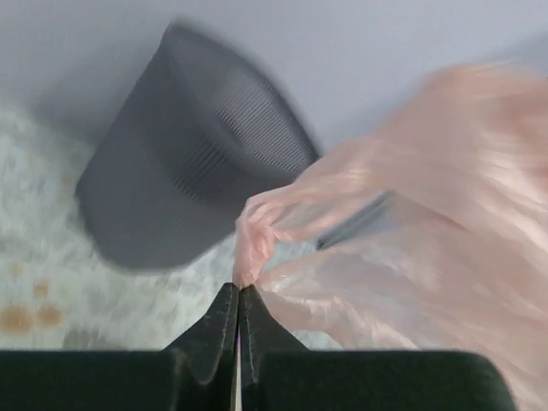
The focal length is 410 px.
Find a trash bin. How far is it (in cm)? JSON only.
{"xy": [207, 144], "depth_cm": 44.8}
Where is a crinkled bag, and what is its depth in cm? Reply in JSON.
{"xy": [509, 155], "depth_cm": 18.0}
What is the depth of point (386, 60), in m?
0.75
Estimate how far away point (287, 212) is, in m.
0.16
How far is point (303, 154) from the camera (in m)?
0.63
